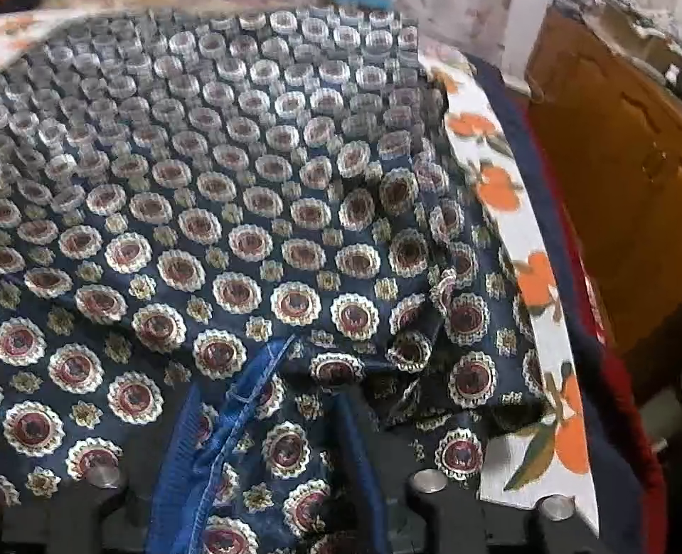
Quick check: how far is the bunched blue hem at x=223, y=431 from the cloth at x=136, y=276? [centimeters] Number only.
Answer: 6.1
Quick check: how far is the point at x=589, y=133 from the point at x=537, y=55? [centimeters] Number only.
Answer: 70.8
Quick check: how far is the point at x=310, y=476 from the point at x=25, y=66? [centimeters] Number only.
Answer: 29.0
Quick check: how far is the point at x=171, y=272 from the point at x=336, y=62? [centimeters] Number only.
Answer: 16.0
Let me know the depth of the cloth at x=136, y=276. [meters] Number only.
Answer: 0.131
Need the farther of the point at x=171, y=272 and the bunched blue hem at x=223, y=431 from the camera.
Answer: point at x=171, y=272
